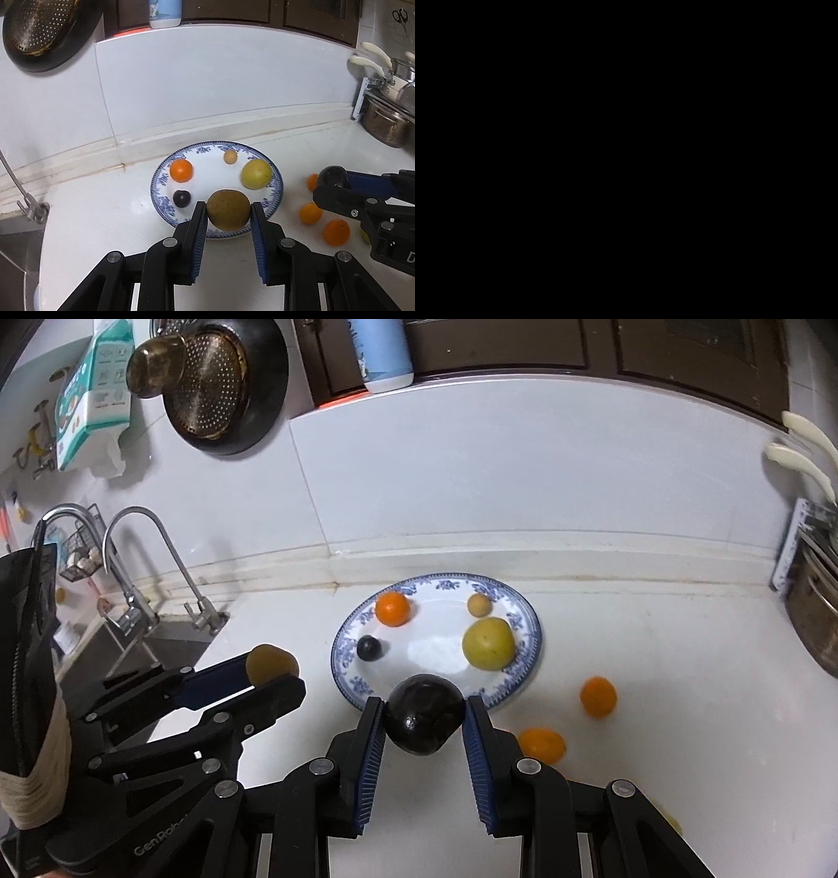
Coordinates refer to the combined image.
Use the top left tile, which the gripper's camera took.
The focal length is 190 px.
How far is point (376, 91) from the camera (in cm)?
45.9
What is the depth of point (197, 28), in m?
0.268
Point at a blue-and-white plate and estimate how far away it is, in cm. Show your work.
Pixel: (160, 179)
Endpoints: (150, 188), (281, 176)
Span in the image = √((281 - 150)² + (188 - 176)²) = 132 px
True span ≈ 22.1 cm
Depth = focal length × true span / span in the image = 190 × 22.1 / 132 = 31.8 cm
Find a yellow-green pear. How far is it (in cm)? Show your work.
Pixel: (256, 174)
Endpoints: (245, 188), (267, 162)
Span in the image = √((267 - 245)² + (188 - 162)²) = 34 px
True span ≈ 5.4 cm
Depth = focal length × true span / span in the image = 190 × 5.4 / 34 = 30.2 cm
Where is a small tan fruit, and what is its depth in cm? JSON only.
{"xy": [230, 156], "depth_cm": 35.2}
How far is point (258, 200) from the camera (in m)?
0.287
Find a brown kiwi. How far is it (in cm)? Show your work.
Pixel: (228, 209)
Endpoints: (206, 210), (250, 210)
Span in the image = 250 - 206 = 44 px
True span ≈ 2.7 cm
Depth = focal length × true span / span in the image = 190 × 2.7 / 44 = 11.7 cm
